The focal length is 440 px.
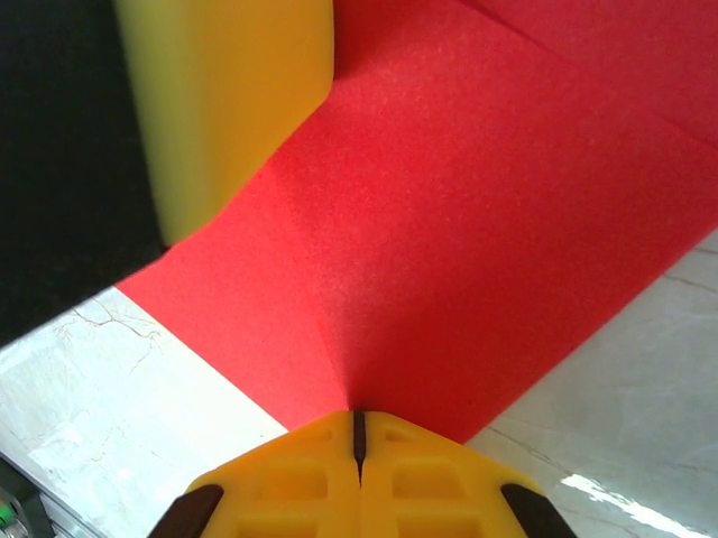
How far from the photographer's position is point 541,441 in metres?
0.07

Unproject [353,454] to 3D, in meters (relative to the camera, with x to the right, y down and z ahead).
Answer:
(0.000, 0.030, 0.071)

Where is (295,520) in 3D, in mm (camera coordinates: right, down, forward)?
(-7, 32, 56)

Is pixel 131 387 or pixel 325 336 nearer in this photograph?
pixel 325 336

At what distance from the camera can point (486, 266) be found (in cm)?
6.5

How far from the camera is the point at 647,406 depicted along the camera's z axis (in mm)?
63

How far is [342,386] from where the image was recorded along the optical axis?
0.09 m

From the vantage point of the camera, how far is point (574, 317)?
0.06 m

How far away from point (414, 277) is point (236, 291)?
0.138 feet

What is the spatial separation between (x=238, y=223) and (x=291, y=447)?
4.2cm

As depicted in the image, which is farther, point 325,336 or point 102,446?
point 102,446

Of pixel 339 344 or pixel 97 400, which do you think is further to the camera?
pixel 97 400

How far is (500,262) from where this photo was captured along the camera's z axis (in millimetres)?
64

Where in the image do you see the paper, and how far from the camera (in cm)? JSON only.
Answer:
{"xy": [448, 247], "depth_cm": 6.7}

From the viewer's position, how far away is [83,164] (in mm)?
31

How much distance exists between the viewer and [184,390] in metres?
0.12

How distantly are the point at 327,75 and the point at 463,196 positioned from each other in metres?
0.03
